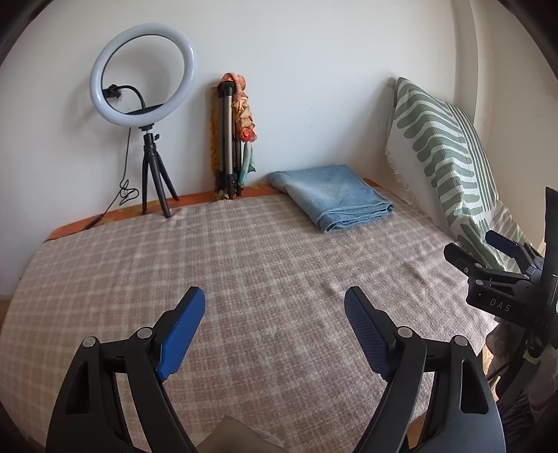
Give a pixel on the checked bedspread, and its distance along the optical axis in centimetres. (244,272), 34.4 centimetres
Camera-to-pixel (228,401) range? 17.6 centimetres
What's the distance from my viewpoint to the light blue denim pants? 49.7 centimetres
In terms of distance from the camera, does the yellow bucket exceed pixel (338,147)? not in frame
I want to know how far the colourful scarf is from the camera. 44.9 centimetres
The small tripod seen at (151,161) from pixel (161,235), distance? 17.6 centimetres
